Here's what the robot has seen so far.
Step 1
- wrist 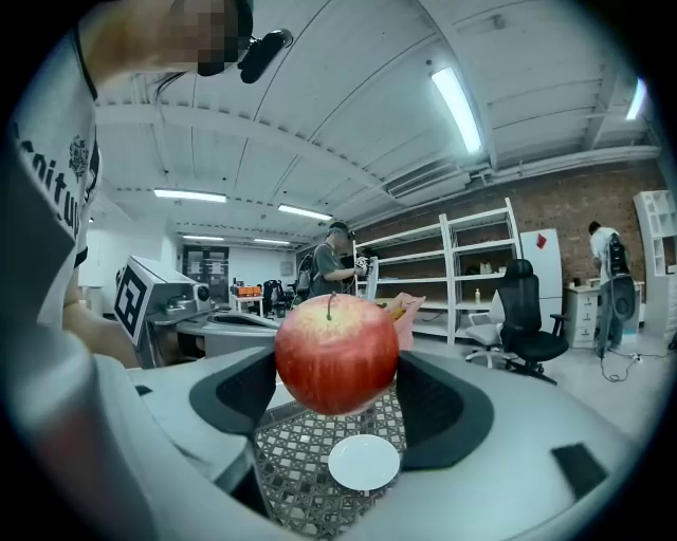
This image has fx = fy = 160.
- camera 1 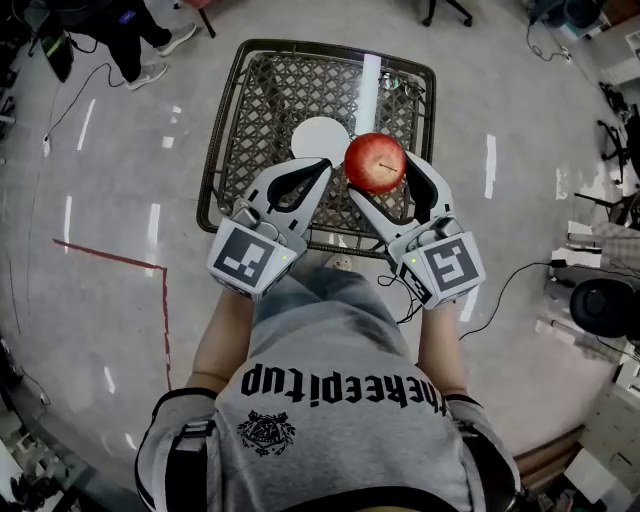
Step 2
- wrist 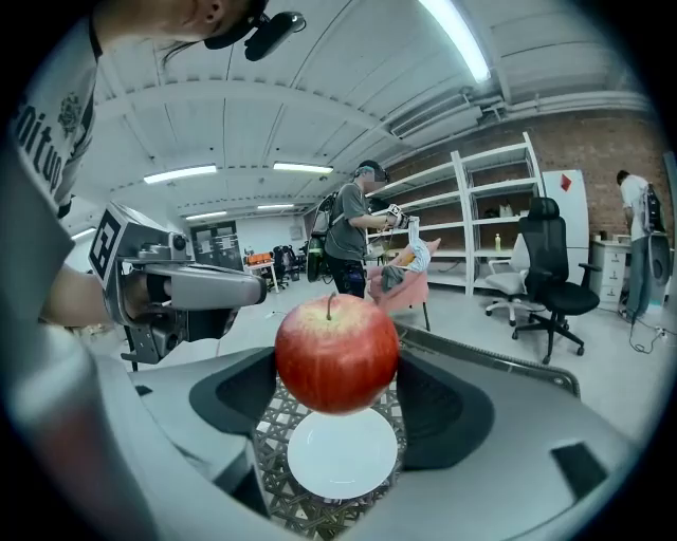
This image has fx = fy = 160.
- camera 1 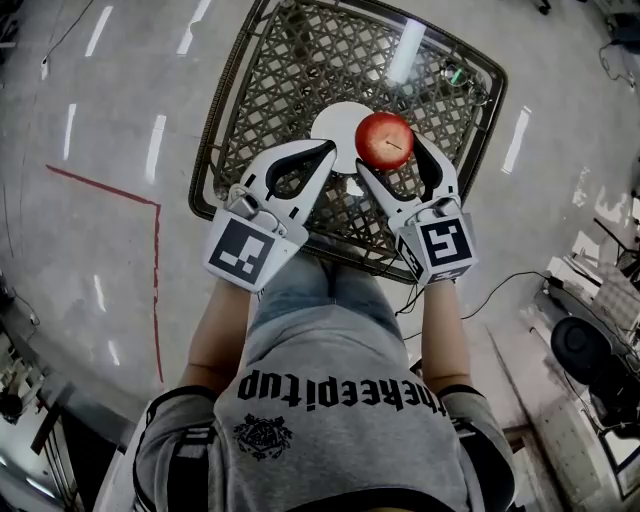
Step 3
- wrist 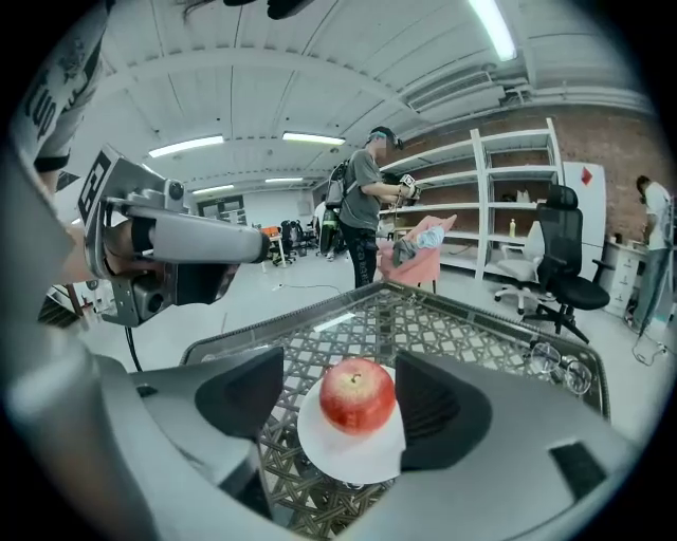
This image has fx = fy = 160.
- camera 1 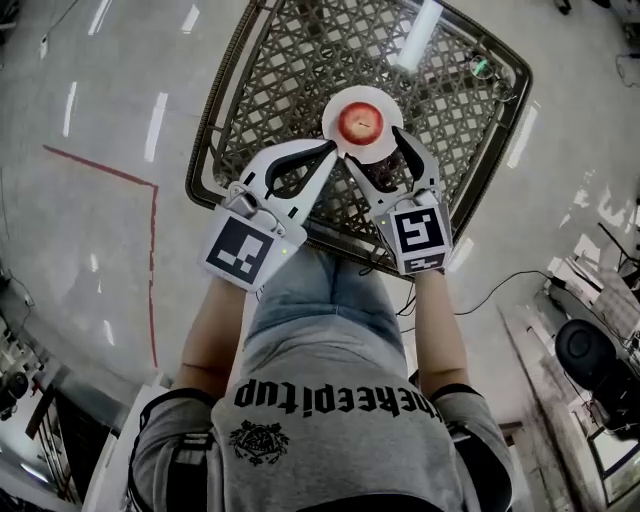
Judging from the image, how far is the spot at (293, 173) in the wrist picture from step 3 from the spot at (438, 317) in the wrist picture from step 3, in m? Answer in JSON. {"value_m": 4.90}
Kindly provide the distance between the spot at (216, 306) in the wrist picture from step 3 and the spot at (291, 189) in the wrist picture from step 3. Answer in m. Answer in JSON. {"value_m": 4.14}
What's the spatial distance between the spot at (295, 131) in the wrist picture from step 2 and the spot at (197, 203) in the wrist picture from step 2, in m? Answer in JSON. {"value_m": 3.27}
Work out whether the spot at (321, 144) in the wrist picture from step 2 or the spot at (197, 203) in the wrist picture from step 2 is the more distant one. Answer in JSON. {"value": "spot at (197, 203) in the wrist picture from step 2"}
